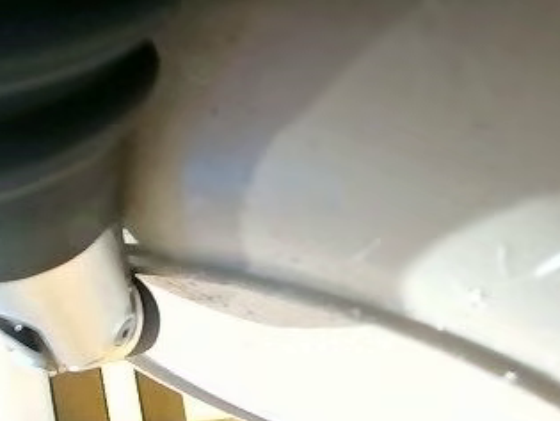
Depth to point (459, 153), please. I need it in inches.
Its depth is about 3.3 in.
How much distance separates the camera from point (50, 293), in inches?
Point (50, 293) sits about 3.9 in away.
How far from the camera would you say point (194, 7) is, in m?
Maybe 0.088 m.
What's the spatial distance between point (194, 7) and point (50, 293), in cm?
Somewhere around 5.6 cm.
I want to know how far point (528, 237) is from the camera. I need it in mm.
Its depth is about 85 mm.
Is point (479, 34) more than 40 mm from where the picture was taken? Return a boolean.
true
